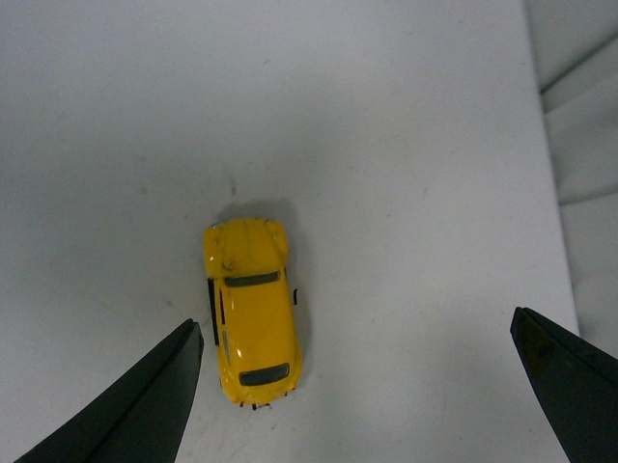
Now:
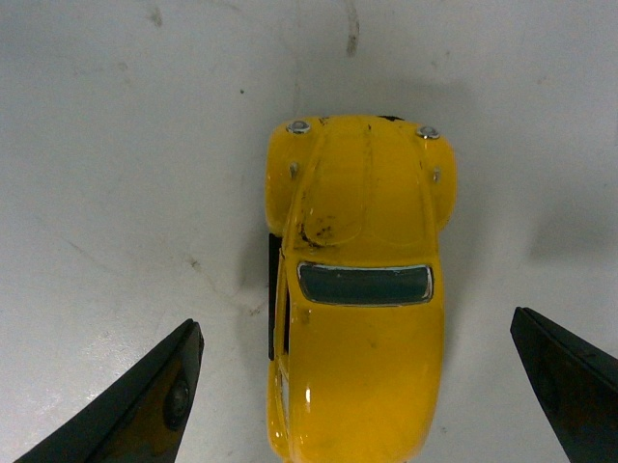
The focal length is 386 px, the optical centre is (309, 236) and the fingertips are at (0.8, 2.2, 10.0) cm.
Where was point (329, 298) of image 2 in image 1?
[238, 286]
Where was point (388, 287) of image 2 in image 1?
[263, 279]
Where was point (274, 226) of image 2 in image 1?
[209, 271]
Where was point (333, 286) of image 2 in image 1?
[239, 282]
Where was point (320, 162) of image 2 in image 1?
[226, 237]
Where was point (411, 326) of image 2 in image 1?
[274, 291]
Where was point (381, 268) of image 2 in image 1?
[259, 274]
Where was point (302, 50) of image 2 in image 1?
[212, 196]
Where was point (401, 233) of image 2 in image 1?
[261, 258]
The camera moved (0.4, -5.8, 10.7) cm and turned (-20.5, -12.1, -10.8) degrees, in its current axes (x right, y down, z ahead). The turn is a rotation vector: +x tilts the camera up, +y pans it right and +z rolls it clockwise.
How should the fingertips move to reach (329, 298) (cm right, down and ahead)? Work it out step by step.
Match in image 1: (238, 286)
Lens distortion: small
Without the rotation = (238, 286) rotated by (20.5, 12.1, 10.8) degrees = (325, 140)
Parallax in y = 140 − 298 = -158 px
Pixels from centre = 140 − 236 = -96 px
Depth = (focal length × move down − pixels from centre × move ahead) / parallax = (386 × (-5.8) − (-96) × 10.7) / (-158) = (-2238.8 − (-1027.2)) / (-158) = -1211.6 / (-158) = 7.7 cm
Right of the camera = (x − centre x) × depth / focal length = (329 − 309) × 7.7 / 386 = 0.4 cm
Down from the camera = (y − centre y) × depth / focal length = (298 − 236) × 7.7 / 386 = 1.2 cm
Offset = (right, down, depth) − fingertips = (0.4, 1.2, 7.7) − (0.8, 2.2, 10.0) = (-0.4, -1.0, -2.3) cm
Between the fingers? no
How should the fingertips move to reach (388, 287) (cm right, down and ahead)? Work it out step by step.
Match in image 1: (263, 279)
Lens distortion: small
Without the rotation = (263, 279) rotated by (20.5, 12.1, 10.8) degrees = (351, 137)
Parallax in y = 137 − 287 = -150 px
Pixels from centre = 137 − 236 = -99 px
Depth = (focal length × move down − pixels from centre × move ahead) / parallax = (386 × (-5.8) − (-99) × 10.7) / (-150) = (-2238.8 − (-1059.3)) / (-150) = -1179.5 / (-150) = 7.9 cm
Right of the camera = (x − centre x) × depth / focal length = (388 − 309) × 7.9 / 386 = 1.6 cm
Down from the camera = (y − centre y) × depth / focal length = (287 − 236) × 7.9 / 386 = 1.0 cm
Offset = (right, down, depth) − fingertips = (1.6, 1.0, 7.9) − (0.8, 2.2, 10.0) = (0.8, -1.2, -2.1) cm
Between the fingers? no
